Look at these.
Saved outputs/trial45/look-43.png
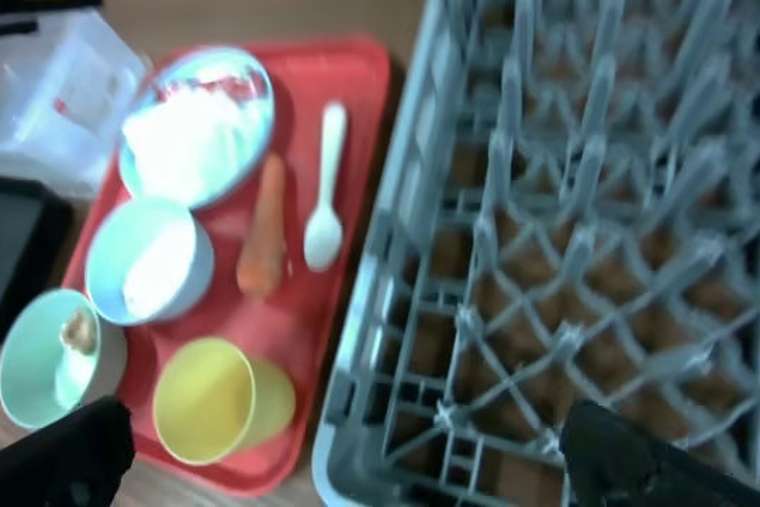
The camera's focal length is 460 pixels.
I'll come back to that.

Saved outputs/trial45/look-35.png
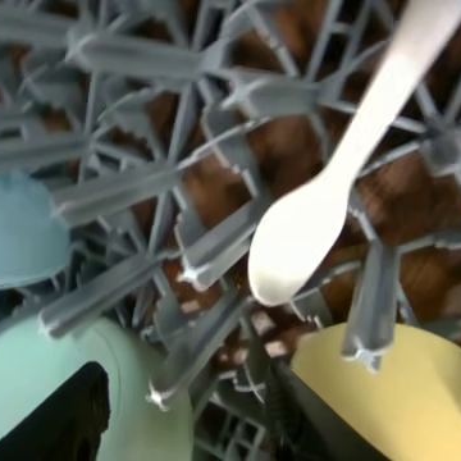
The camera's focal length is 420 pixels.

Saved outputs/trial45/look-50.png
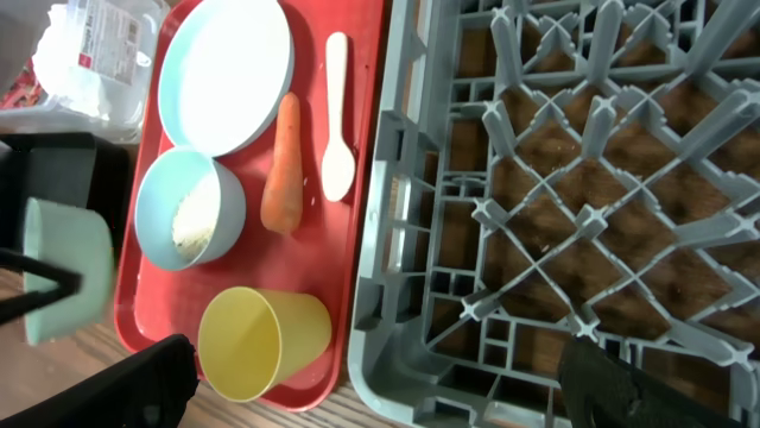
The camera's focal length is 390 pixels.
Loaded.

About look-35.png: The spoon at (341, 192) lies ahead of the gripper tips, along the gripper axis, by 3 in.
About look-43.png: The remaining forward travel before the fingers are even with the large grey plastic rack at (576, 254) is 6 in.
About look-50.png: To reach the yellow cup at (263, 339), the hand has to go left.
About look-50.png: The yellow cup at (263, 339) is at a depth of 12 in.
